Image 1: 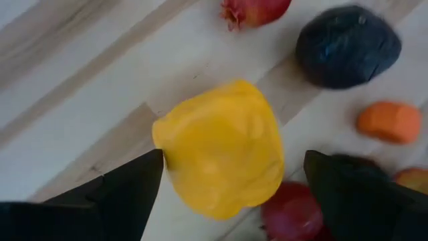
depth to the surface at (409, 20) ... 8.2 inches
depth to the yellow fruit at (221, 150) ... 4.2 inches
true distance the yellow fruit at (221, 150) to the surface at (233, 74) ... 3.2 inches
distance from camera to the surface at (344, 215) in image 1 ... 3.1 inches
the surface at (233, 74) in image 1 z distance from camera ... 6.7 inches
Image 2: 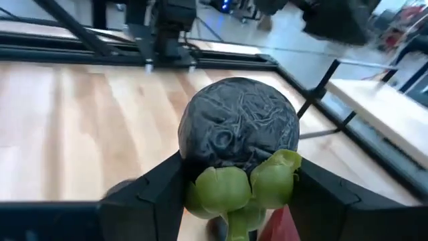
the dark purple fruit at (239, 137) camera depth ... 3.4 inches
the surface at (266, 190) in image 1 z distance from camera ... 4.5 inches
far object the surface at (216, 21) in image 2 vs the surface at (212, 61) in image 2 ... the surface at (216, 21) in image 2
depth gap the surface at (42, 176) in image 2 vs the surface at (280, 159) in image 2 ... 6.5 inches
